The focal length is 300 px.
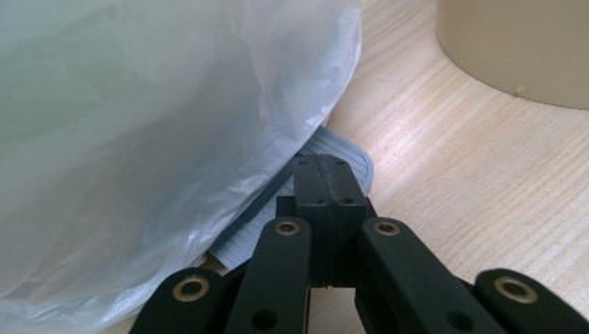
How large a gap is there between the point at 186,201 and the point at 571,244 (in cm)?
12.1

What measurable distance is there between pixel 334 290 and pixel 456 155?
7.5cm

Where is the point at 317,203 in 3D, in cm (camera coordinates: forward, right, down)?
(7.2, 0.5, 0.9)

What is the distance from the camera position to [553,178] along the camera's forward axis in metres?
0.110

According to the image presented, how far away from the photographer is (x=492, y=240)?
104 mm

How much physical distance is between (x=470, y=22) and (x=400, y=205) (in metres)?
0.088

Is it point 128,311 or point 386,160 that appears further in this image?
point 386,160

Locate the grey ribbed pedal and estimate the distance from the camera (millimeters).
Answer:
[341,149], 115 millimeters

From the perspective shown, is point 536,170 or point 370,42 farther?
point 370,42

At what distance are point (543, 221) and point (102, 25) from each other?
0.133 meters

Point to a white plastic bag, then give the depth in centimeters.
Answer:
(139, 139), 6.0 centimeters

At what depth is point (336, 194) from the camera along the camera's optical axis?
7.6 centimetres

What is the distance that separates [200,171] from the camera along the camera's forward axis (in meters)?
0.082

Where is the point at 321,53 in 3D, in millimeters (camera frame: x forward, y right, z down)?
(98, 9, -37)

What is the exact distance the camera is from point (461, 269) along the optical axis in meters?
0.101

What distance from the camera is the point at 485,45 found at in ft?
0.432

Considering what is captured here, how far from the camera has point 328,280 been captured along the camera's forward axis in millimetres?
77

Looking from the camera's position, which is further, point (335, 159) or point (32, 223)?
point (335, 159)

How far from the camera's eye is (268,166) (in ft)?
0.321
